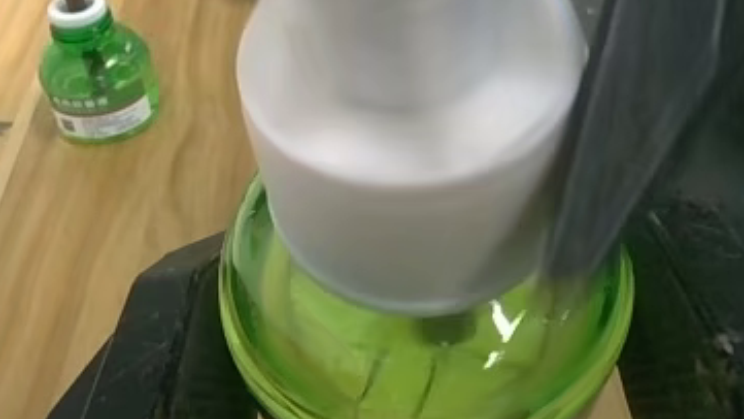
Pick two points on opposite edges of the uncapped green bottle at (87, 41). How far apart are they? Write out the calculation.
Real size ≈ 3.7 cm
Edge pixels: (48, 41), (143, 41)
Apparent size = 143 - 48 = 95 px
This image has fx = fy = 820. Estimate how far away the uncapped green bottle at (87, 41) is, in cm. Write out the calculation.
Depth = focal length * real size / apparent size = 820 * 3.7 / 95 = 31.9 cm
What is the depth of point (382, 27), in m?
0.06
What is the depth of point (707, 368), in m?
0.07
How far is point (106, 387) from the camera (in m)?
0.07
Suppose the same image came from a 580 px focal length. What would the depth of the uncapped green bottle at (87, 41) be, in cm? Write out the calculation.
Depth = focal length * real size / apparent size = 580 * 3.7 / 95 = 22.6 cm
